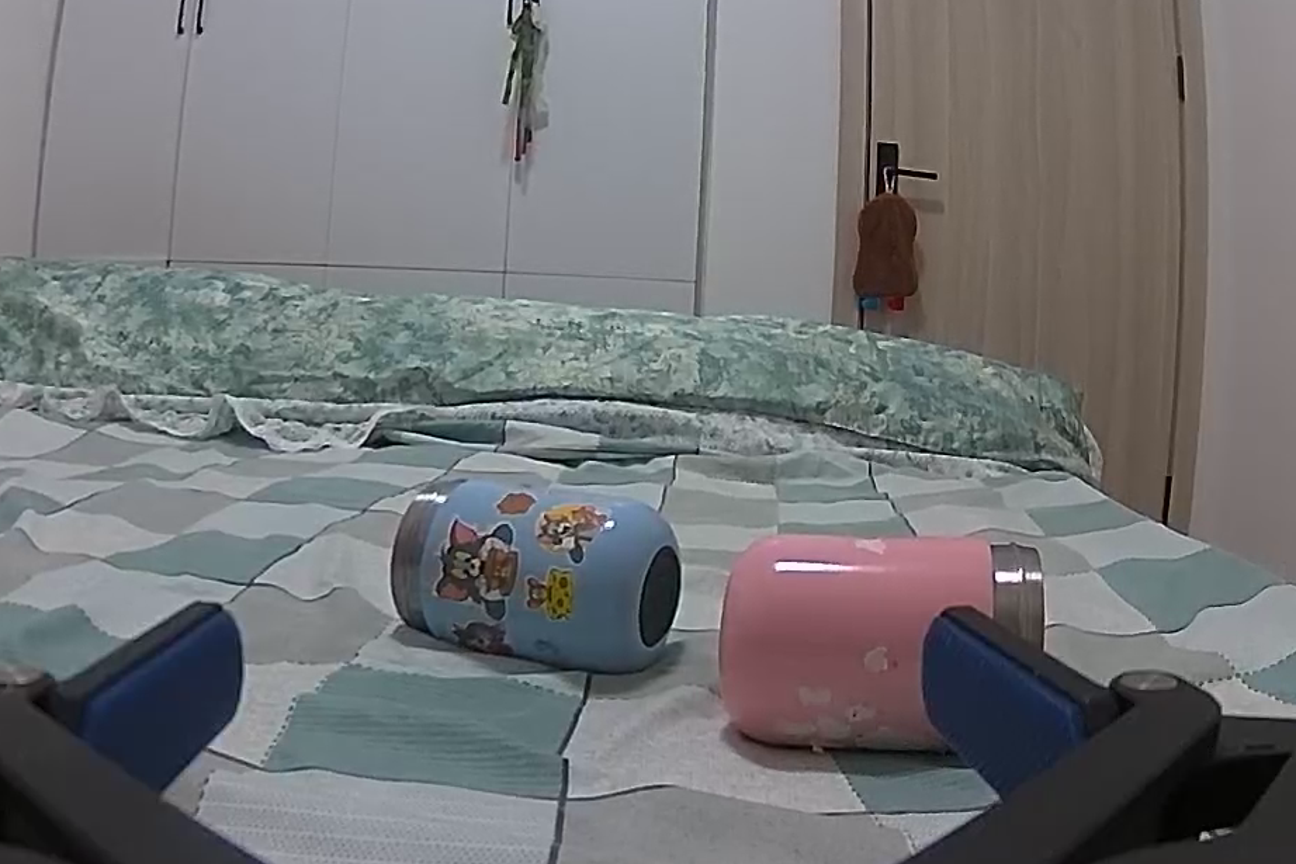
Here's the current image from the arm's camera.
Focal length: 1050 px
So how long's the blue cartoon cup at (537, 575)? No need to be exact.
13 centimetres

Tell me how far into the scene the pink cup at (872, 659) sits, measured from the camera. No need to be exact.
34 centimetres

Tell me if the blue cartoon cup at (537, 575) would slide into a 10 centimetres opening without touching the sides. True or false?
true

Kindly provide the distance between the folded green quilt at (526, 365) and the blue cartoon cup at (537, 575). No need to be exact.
74 centimetres

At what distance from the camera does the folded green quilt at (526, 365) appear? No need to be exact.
117 centimetres

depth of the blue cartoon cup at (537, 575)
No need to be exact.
44 centimetres

